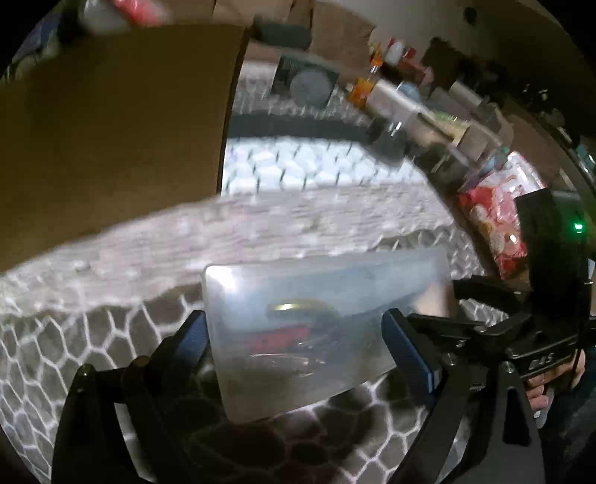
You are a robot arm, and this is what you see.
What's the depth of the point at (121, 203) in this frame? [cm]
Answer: Around 13.4 centimetres.
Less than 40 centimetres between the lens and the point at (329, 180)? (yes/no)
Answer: Yes.
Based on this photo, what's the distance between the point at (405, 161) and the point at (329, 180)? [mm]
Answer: Just about 231 millimetres.
